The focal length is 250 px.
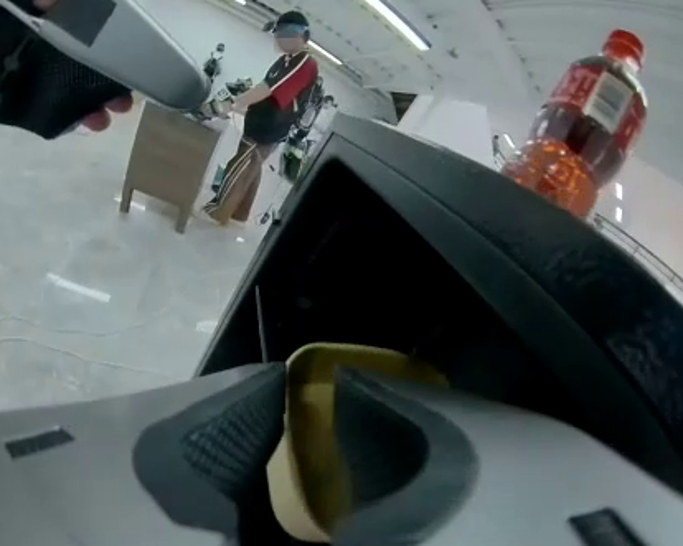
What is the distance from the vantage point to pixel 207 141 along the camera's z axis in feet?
3.726

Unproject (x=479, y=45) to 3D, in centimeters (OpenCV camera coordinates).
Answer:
(161.4, -239.3, 192.1)

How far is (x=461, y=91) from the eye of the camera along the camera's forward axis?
2938mm

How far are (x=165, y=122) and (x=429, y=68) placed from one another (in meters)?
3.921

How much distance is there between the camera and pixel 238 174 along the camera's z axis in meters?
1.616

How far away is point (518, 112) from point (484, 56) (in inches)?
30.06

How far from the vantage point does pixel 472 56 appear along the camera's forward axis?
2194mm

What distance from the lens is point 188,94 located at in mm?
84

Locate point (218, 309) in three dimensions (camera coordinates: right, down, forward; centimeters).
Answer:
(-67.4, 21.5, 127.9)

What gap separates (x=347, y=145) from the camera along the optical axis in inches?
6.62

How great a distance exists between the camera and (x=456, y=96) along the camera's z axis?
3025 millimetres

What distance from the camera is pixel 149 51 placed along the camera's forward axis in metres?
0.060

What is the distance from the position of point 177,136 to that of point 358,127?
1.436 metres

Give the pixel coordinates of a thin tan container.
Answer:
(306,456)
